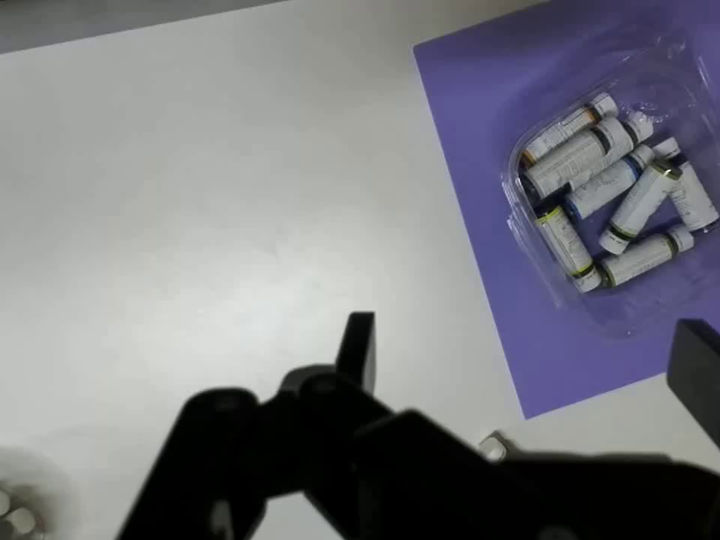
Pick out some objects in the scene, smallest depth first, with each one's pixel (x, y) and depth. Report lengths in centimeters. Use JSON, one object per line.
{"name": "white vial", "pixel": [660, 178], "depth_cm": 40.7}
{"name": "white vial", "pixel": [590, 152], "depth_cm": 41.0}
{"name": "white vial", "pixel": [603, 106], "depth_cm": 41.6}
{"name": "white vial", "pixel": [695, 208], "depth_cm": 42.2}
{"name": "white vial", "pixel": [607, 185], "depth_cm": 42.3}
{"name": "white vial", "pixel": [556, 229], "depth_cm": 42.5}
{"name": "white vial", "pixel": [644, 256], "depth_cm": 44.3}

